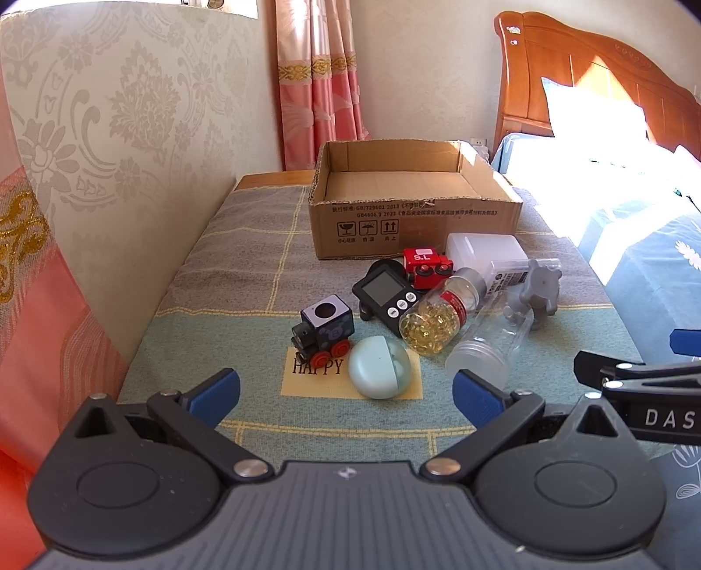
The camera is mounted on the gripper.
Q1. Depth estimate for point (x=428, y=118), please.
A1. 137.8 centimeters

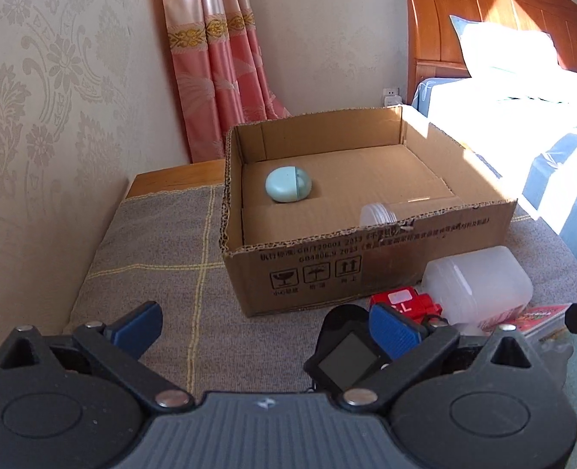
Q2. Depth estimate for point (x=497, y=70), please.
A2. 100.3 centimeters

